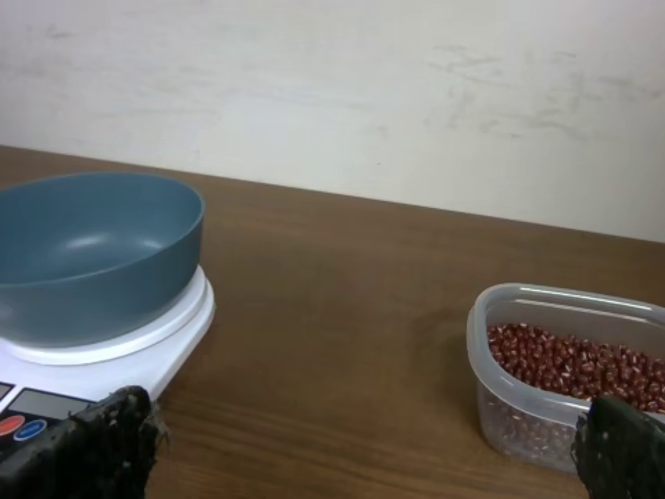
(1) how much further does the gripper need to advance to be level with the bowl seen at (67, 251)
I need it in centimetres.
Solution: 26.2
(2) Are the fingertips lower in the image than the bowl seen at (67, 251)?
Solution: yes
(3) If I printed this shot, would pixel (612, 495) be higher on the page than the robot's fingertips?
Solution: no
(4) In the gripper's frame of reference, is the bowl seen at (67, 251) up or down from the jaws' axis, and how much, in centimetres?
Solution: 8.5 down
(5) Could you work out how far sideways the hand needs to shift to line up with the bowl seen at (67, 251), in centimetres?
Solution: 25.6 left
